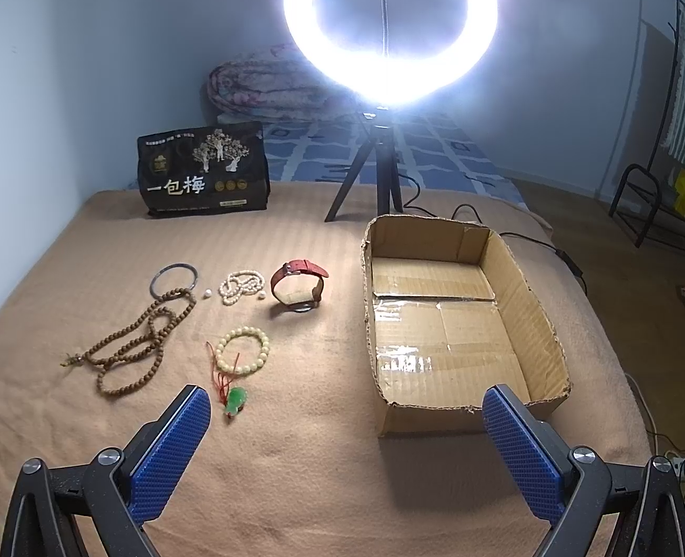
1. Which sits closer to the camera, the black snack bag located at (204,170) or the tripod located at (388,22), in this frame?
[A] the black snack bag [B] the tripod
[B] the tripod
2. am i right that the open cardboard box located at (459,322) is further from camera than pixel (459,509)
[A] No [B] Yes
[B] Yes
3. Tell me whether pixel (535,185) is closer to the camera than the red-strap watch located at (299,284).
[A] No [B] Yes
[A] No
4. What's the z-distance of pixel (468,204) from the camera?
[A] 44 inches [B] 91 inches [C] 22 inches
[C] 22 inches
